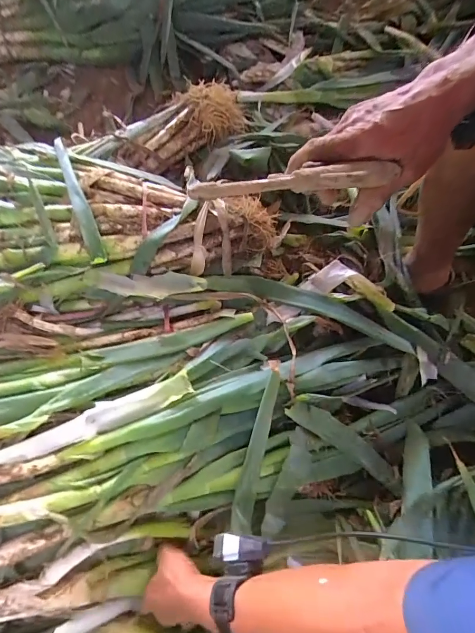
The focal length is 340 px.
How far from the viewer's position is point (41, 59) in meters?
1.093

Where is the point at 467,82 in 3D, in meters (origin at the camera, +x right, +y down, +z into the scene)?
(0.187, -0.190, 0.277)

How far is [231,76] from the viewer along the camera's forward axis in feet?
3.205

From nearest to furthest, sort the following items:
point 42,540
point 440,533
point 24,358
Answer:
point 42,540 → point 440,533 → point 24,358

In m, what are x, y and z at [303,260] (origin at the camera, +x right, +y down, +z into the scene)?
(0.140, -0.117, 0.721)

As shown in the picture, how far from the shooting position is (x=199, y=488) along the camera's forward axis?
517 mm

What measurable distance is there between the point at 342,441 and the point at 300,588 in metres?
0.259

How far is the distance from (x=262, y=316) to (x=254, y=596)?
15.74 inches

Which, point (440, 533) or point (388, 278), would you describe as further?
point (388, 278)

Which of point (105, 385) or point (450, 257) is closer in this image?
point (105, 385)

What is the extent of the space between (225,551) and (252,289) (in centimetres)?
41.0

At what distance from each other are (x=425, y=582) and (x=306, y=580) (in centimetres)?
12.7

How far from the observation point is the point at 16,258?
59.1 cm

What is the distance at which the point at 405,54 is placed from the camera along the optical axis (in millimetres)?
881

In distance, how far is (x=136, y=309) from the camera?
67.1 cm

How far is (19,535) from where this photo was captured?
0.477 metres

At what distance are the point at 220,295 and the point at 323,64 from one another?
75.0cm

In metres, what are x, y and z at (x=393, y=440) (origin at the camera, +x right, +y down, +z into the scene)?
(0.271, 0.216, 0.595)

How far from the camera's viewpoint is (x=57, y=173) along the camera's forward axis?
0.673 meters

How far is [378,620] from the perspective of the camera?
0.855 ft

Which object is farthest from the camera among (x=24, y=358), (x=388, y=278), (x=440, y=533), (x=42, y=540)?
(x=388, y=278)

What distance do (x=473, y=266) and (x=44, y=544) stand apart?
97.2cm

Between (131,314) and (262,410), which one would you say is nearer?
(262,410)
